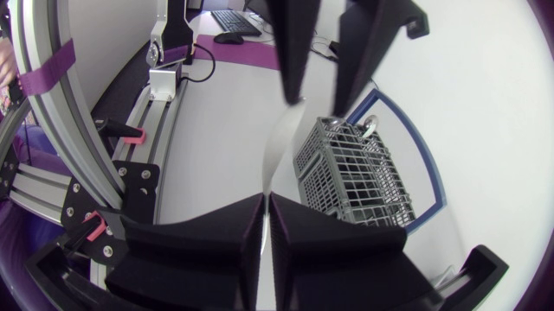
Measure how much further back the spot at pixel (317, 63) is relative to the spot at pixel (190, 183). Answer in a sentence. That's about 32.7 centimeters.
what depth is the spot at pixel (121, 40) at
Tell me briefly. Close to 157.6 centimeters.
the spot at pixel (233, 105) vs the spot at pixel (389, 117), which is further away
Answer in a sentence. My answer is the spot at pixel (389, 117).
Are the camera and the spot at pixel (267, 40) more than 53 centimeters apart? Yes
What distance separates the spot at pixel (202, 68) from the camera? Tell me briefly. 57.9 centimeters from the camera.
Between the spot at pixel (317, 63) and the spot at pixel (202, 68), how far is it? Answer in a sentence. I'd say 43.8 centimeters.
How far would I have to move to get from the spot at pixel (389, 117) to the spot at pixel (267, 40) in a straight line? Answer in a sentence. That's roughly 61.2 centimeters.
